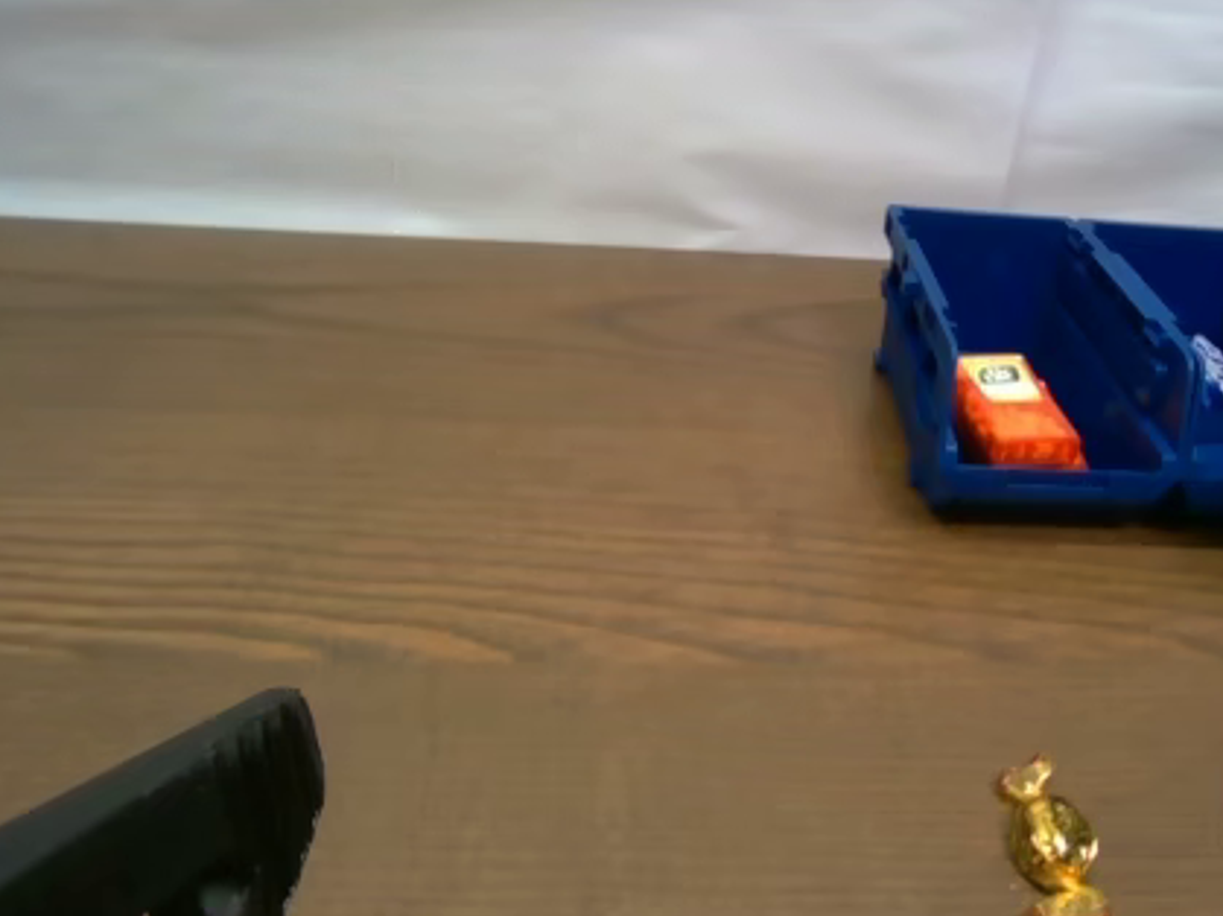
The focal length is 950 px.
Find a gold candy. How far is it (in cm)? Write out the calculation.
Location: (1052, 841)
Edges: (1011, 855), (1094, 839)
Apparent span = √((1094 − 1011)² + (855 − 839)²) = 85 px
True span ≈ 2.5 cm
Depth = focal length × true span ÷ apparent span = 950 × 2.5 ÷ 85 = 27.9 cm
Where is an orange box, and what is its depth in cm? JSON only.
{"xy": [1014, 424], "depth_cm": 38.2}
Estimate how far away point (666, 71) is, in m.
0.55
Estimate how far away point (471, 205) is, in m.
0.59
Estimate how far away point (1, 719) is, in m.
0.28
